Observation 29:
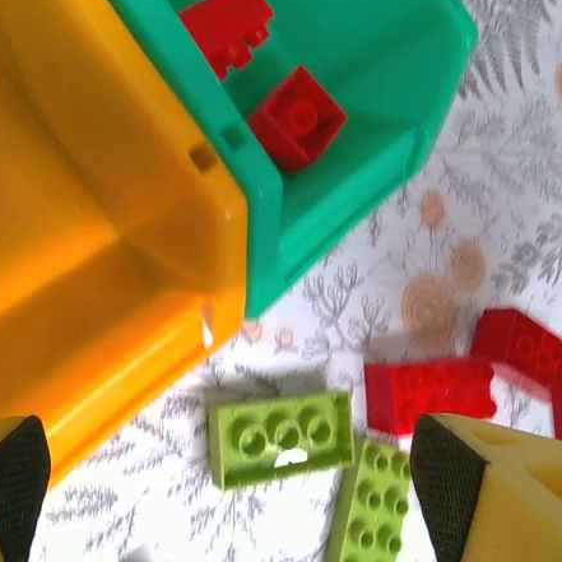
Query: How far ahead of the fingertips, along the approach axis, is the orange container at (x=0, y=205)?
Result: About 10 centimeters.
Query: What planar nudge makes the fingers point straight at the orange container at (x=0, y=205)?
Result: Left by 8 centimeters; up by 1 centimeter.
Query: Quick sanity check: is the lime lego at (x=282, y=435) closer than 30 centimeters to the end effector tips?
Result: Yes.
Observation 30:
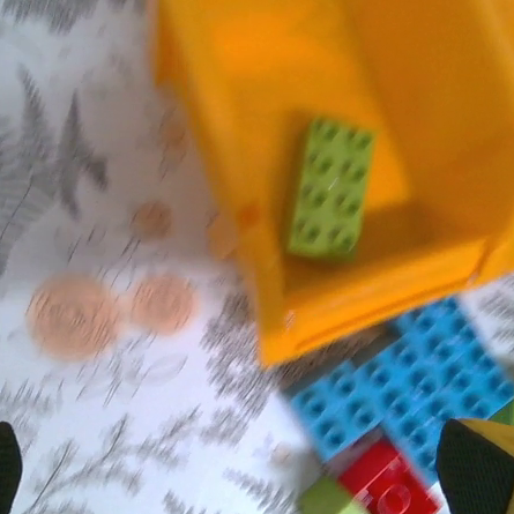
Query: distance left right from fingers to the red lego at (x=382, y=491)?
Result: Right by 7 centimeters.
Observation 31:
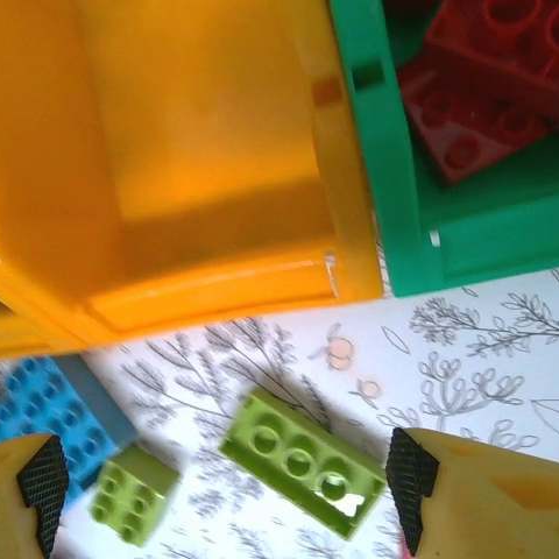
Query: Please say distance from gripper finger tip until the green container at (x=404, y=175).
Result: About 8 centimeters.
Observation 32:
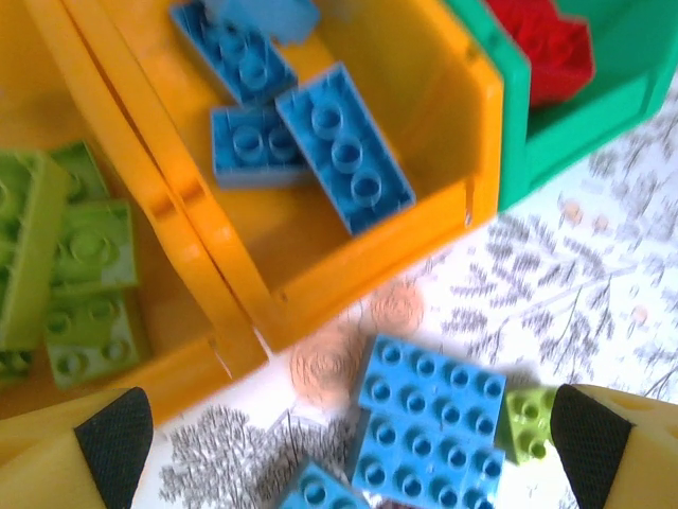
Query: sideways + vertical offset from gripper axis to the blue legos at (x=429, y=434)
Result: Right by 4 centimeters; down by 7 centimeters.
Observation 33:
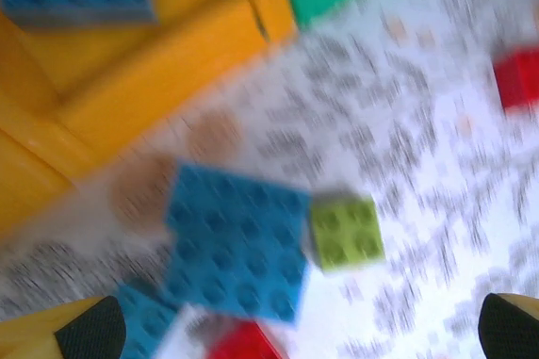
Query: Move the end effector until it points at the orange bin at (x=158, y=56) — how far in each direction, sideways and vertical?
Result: Left by 6 centimeters; up by 5 centimeters.
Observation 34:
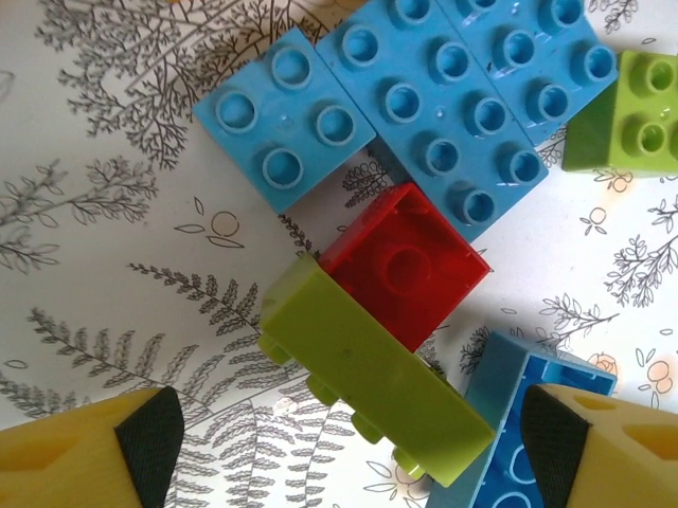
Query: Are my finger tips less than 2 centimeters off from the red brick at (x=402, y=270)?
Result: No.
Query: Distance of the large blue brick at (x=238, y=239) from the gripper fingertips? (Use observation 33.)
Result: About 8 centimeters.
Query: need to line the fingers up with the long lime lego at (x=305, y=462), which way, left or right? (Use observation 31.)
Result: Right.
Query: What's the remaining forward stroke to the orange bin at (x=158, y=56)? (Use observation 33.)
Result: About 9 centimeters.
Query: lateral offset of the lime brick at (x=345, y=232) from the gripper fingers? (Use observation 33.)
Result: Right by 2 centimeters.
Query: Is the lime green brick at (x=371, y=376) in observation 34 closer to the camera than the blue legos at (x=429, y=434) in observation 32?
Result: Yes.
